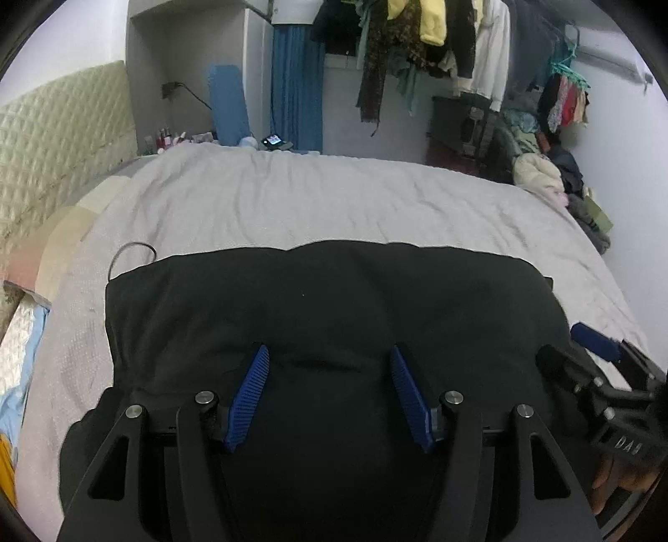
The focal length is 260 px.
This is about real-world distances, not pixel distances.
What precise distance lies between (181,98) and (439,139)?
1907 mm

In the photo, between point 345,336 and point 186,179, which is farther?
point 186,179

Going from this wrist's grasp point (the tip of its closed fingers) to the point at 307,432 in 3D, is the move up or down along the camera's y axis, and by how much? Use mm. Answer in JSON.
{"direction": "down", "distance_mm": 26}

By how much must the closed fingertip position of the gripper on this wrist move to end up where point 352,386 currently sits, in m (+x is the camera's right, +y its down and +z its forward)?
(0.010, 0.011, -0.027)

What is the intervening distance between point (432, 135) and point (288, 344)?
236.1 centimetres

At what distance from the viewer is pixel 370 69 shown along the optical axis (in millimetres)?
1007

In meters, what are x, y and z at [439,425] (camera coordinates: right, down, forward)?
(0.033, 0.043, 0.063)

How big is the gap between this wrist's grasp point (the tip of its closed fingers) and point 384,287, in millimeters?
42

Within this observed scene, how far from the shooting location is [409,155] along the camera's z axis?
2.098 meters

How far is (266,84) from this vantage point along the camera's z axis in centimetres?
136.1

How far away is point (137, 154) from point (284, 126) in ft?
4.107

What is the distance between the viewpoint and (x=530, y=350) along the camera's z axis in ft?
0.378

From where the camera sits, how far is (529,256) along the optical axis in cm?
48.9

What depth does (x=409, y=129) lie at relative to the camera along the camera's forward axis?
189.5cm

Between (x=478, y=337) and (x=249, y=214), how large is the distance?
49.9 centimetres

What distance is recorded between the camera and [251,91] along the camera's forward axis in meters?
1.138

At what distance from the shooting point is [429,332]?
0.121 meters

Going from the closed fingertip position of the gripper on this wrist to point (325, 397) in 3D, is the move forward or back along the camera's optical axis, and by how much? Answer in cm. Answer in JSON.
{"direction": "back", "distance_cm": 3.1}

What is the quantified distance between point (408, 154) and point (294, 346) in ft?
7.942

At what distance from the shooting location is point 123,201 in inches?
16.74

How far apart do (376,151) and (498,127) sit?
1101 mm

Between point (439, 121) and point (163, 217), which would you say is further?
point (439, 121)

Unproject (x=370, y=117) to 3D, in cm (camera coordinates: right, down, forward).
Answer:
(23.0, -88.9, 120.2)

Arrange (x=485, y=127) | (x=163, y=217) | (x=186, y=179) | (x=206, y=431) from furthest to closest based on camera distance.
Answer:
(x=485, y=127) > (x=186, y=179) > (x=163, y=217) > (x=206, y=431)

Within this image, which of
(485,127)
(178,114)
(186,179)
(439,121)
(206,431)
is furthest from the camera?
(439,121)

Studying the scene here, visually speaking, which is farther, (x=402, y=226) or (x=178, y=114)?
(x=178, y=114)

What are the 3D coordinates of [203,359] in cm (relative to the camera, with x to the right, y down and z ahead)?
(-5.9, 3.8, 10.8)
